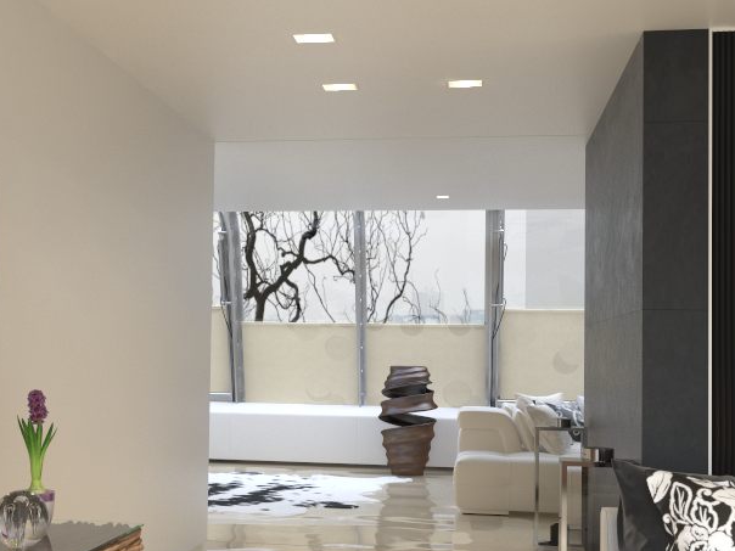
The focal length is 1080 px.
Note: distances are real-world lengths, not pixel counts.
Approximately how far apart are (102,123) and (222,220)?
285 inches

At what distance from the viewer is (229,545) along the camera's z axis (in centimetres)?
748

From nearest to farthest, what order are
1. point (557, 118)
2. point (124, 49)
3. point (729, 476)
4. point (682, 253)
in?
point (729, 476), point (682, 253), point (124, 49), point (557, 118)

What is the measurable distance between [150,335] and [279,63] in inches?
70.4

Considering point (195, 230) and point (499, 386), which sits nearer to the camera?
point (195, 230)

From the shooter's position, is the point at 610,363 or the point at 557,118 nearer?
the point at 610,363

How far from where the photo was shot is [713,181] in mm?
5140

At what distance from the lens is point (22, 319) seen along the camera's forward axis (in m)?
4.53

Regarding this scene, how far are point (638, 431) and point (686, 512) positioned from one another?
2.92 ft

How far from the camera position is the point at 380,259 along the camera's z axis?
12975mm

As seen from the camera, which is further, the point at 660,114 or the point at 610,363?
the point at 610,363

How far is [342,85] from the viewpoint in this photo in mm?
6240

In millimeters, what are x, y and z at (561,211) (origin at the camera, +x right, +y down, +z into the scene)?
(2195, -729, 12515)

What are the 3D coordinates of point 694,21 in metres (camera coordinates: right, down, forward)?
(1.48, -1.15, 5.07)

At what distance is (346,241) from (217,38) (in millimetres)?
7724

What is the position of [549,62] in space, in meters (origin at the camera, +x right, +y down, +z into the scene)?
(0.94, -1.11, 5.76)

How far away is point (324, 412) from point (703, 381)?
8.16 metres

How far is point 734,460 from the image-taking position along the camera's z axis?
5.04 meters

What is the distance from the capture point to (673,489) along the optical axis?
174 inches

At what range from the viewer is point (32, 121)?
4.65m

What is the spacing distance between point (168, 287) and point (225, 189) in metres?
3.58

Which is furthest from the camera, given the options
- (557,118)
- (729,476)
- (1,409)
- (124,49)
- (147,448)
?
(557,118)

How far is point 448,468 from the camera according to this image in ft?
42.6
